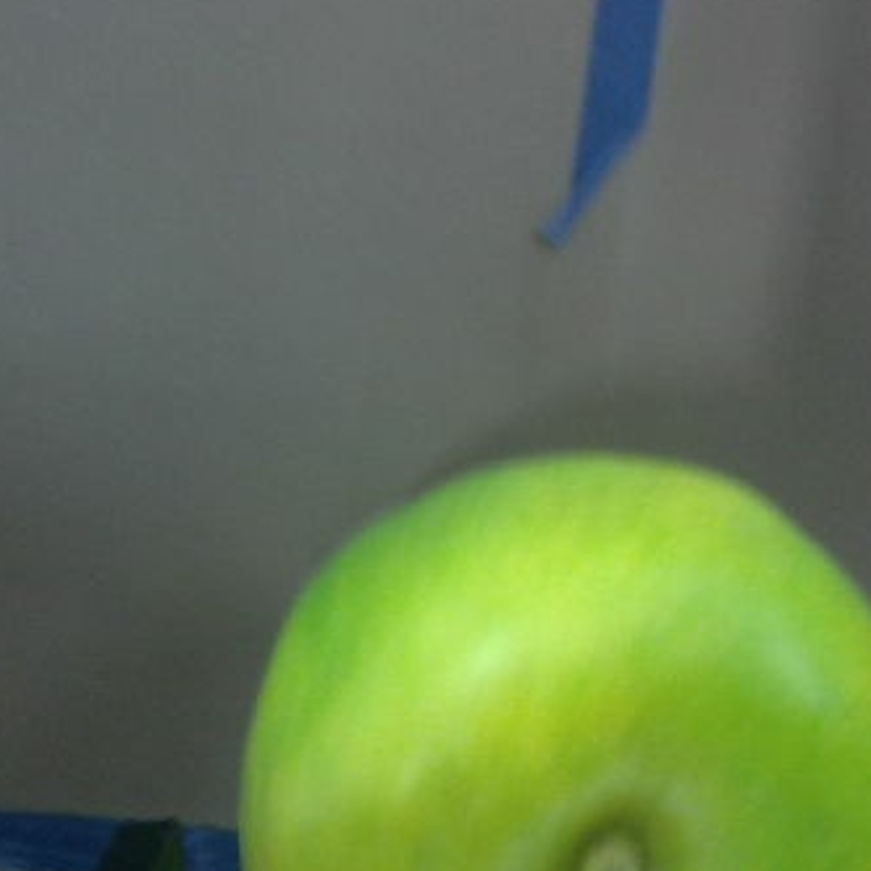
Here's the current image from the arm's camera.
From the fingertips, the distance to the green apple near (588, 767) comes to 3.4 cm.
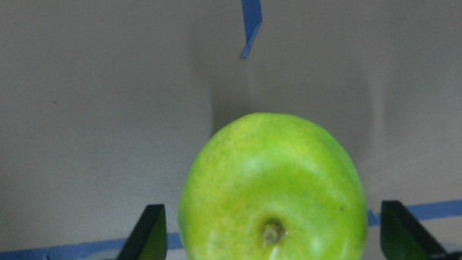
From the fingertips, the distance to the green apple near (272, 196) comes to 2.7 cm.
